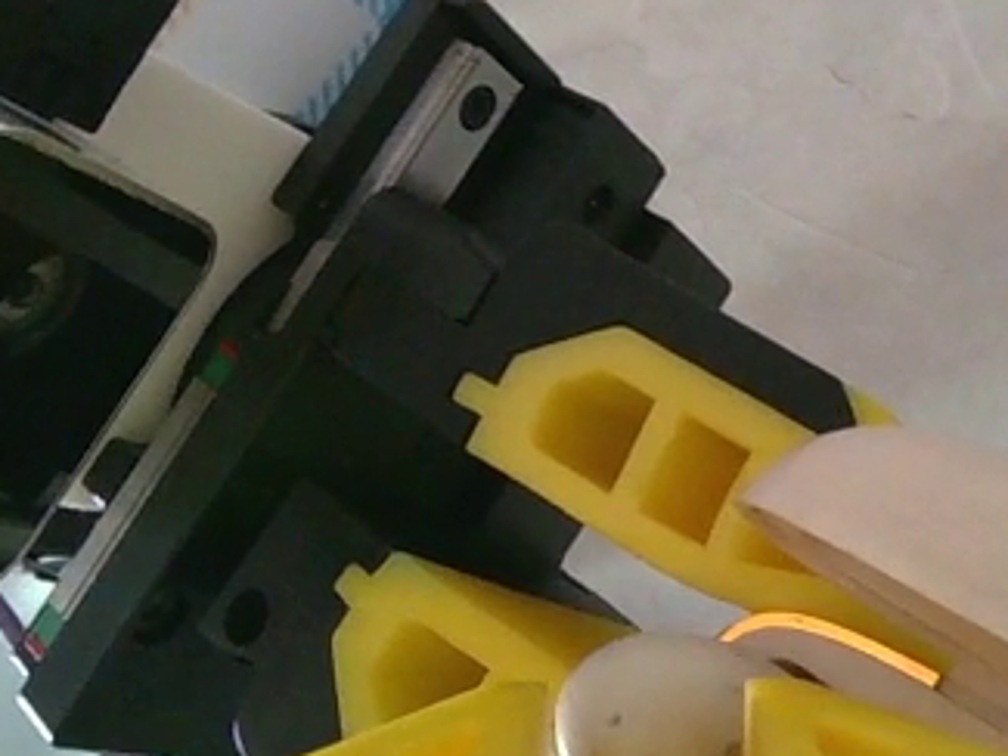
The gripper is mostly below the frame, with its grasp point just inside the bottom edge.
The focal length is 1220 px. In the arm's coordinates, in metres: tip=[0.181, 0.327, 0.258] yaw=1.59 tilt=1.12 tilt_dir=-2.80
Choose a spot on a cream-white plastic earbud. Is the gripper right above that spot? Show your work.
Cream-white plastic earbud: pixel (643, 754)
Going straight down, the gripper lands at: (647, 745)
Offset right in the image ≈ 0.004 m
Offset up in the image ≈ -0.001 m
Image right, in the arm's axes = (cos(yaw), sin(yaw)) = (cos(1.59), sin(1.59)) = (-0.019, 1.000)
Image up, in the arm's axes = (-sin(yaw), cos(yaw)) = (-1.000, -0.019)
Move = offset right · image right + offset up · image up = 0.004 · (-0.019, 1.000) + (-0.001) · (-1.000, -0.019) = (0.001, 0.004) m
New position = tip + move = (0.181, 0.327) + (0.001, 0.004) = (0.182, 0.331) m
Length of the move = √(0.001² + 0.004²) = 0.004 m
Lined up (within 0.02 m)? 0.004 < 0.02, so yes
